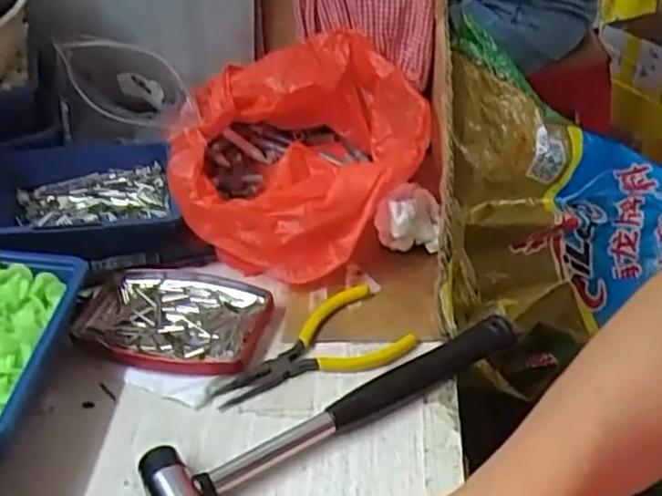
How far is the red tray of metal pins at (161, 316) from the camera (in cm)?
47.0
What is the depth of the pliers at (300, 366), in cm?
44.0
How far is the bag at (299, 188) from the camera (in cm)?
53.5
